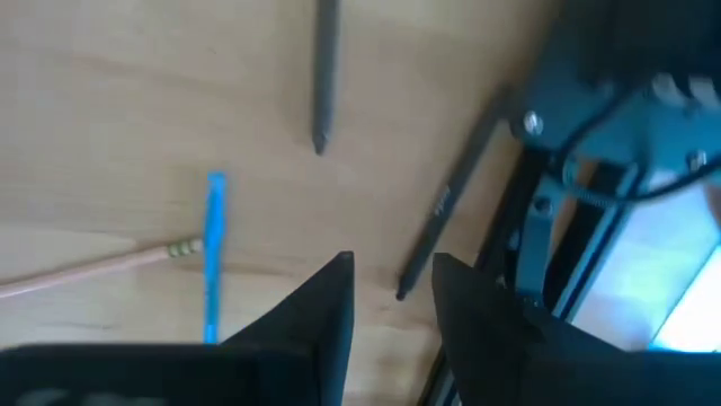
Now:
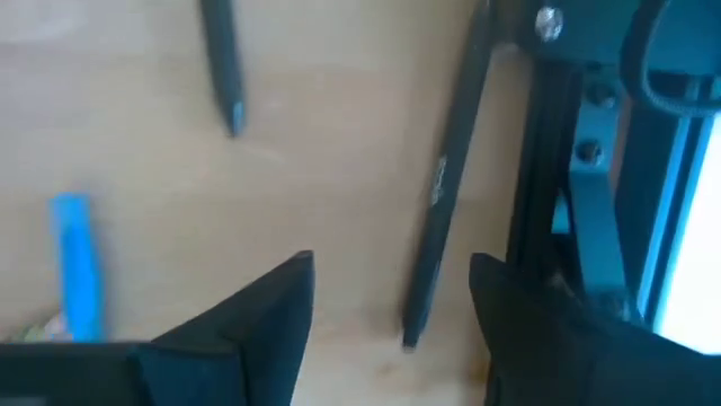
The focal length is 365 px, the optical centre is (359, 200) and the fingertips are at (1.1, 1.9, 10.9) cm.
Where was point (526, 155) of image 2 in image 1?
[505, 197]
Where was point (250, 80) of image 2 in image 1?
[336, 118]
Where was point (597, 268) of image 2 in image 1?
[526, 279]
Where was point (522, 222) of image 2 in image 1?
[489, 240]
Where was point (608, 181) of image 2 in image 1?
[552, 226]
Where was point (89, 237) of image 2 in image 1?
[224, 199]
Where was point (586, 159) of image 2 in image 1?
[539, 210]
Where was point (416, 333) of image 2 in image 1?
[406, 291]
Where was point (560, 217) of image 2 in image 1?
[513, 241]
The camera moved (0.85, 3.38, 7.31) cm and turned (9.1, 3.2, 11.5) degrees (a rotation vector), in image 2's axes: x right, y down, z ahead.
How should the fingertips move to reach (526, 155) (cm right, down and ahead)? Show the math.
In image 1: (505, 197)
Lens distortion: small
With the camera's turn undone = (505, 197) rotated by (-9.1, -3.2, -11.5) degrees = (485, 228)
Parallax in y = 228 - 155 = 73 px
Pixels from centre = 228 - 200 = 28 px
Depth = (focal length · move down - pixels from centre · move ahead) / parallax = (365 · 3.38 - 28 · 7.31) / 73 = (1233.7 - 204.68) / 73 = 1029.02 / 73 = 14.1 cm
Right of the camera = (x - centre x) · depth / focal length = (526 - 359) · 14.1 / 365 = 6.5 cm
Down from the camera = (y - centre y) · depth / focal length = (155 - 200) · 14.1 / 365 = -1.7 cm
Offset = (right, down, depth) - fingertips = (6.5, -1.7, 14.1) - (1.1, 1.9, 10.9) = (5.4, -3.6, 3.2) cm
Would the fingertips close on that exact spot? no
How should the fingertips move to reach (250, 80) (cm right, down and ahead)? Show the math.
In image 1: (336, 118)
Lens distortion: small
With the camera's turn undone = (336, 118) rotated by (-9.1, -3.2, -11.5) degrees = (306, 185)
Parallax in y = 185 - 80 = 105 px
Pixels from centre = 185 - 200 = -15 px
Depth = (focal length · move down - pixels from centre · move ahead) / parallax = (365 · 3.38 - (-15) · 7.31) / 105 = (1233.7 - (-109.65)) / 105 = 1343.35 / 105 = 12.8 cm
Right of the camera = (x - centre x) · depth / focal length = (250 - 359) · 12.8 / 365 = -3.8 cm
Down from the camera = (y - centre y) · depth / focal length = (80 - 200) · 12.8 / 365 = -4.2 cm
Offset = (right, down, depth) - fingertips = (-3.8, -4.2, 12.8) - (1.1, 1.9, 10.9) = (-4.9, -6.1, 1.9) cm
Would the fingertips close on that exact spot? no
